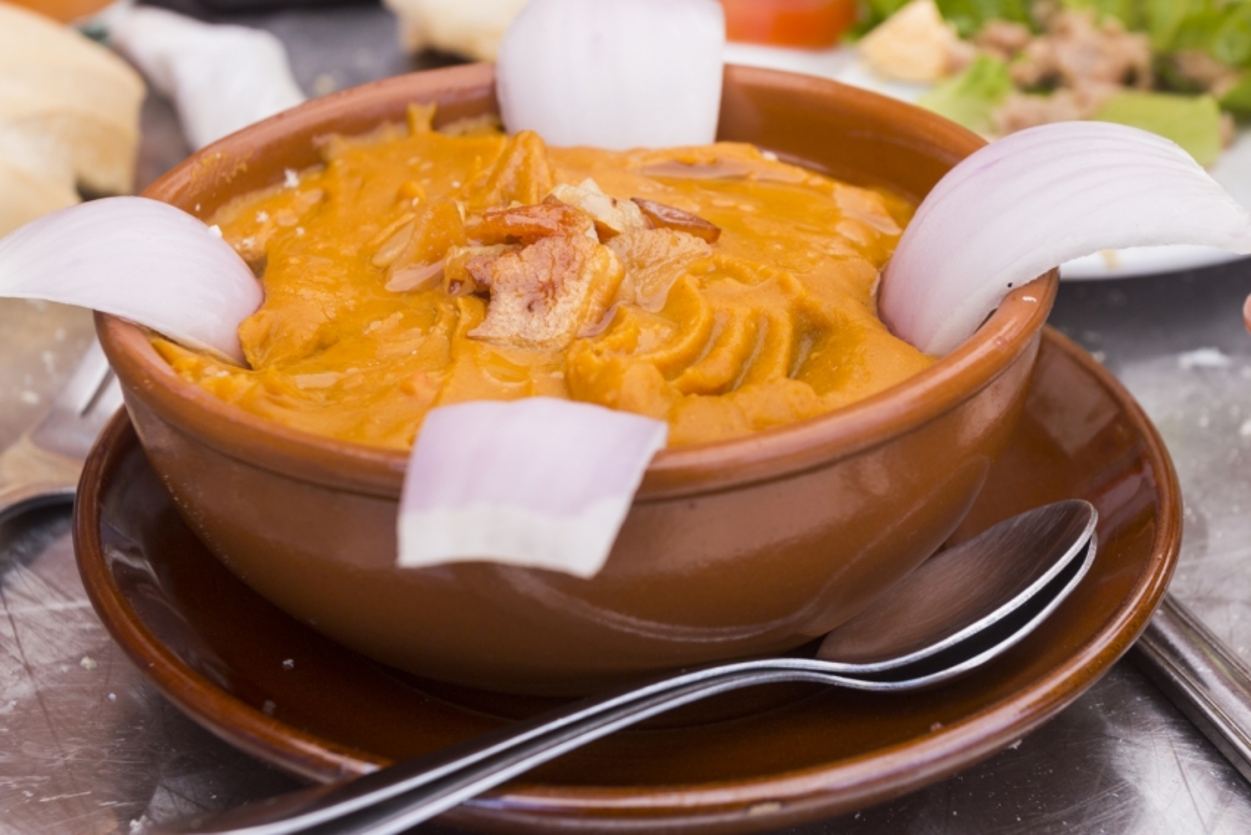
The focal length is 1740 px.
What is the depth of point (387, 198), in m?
0.344
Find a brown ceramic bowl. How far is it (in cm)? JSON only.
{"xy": [686, 514], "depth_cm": 24.9}
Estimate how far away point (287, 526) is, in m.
0.263
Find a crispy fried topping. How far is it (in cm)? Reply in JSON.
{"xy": [549, 292], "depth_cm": 29.3}
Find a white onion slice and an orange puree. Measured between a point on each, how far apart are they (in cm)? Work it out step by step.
White onion slice: pixel (524, 483), depth ≈ 23.3 cm
Orange puree: pixel (555, 284), depth ≈ 29.3 cm
Offset in the image plane ≈ 3.1 cm
Depth offset = 29.3 − 23.3 = 6.0 cm
Distance = √(offset in the image plane² + depth offset²) = √(3.1² + 6.0²) = 6.8 cm
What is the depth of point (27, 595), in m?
0.339
